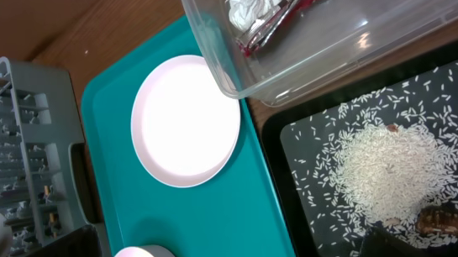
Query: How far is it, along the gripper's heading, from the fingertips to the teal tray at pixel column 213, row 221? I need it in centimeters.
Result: 22.7
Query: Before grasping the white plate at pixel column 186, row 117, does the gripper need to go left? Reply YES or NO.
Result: YES
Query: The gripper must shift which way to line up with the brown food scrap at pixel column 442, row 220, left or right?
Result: right
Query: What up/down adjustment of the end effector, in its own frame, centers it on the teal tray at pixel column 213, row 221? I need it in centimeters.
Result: down: 18.9
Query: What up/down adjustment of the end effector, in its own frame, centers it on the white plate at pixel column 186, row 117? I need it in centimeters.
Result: down: 6.4
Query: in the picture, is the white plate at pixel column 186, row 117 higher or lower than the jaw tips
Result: higher
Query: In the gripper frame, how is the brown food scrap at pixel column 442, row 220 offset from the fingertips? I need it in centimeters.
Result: right: 19.7; down: 10.1; forward: 12.7
